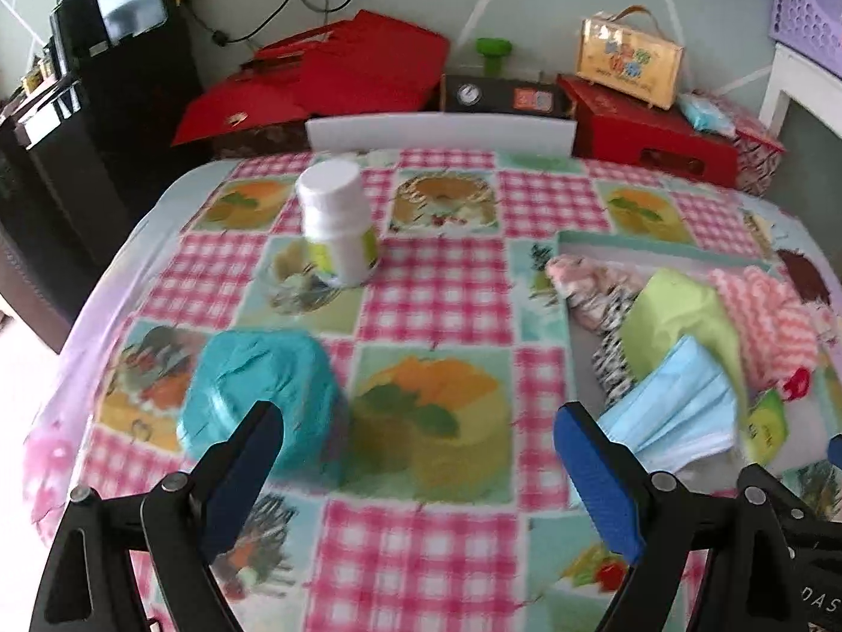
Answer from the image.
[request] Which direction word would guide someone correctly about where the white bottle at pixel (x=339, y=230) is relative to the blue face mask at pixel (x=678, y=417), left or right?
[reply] left
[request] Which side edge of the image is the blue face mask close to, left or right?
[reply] right
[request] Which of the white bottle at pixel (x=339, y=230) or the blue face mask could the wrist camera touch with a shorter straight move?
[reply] the blue face mask
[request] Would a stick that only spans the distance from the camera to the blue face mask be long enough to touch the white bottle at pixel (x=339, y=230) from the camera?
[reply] no
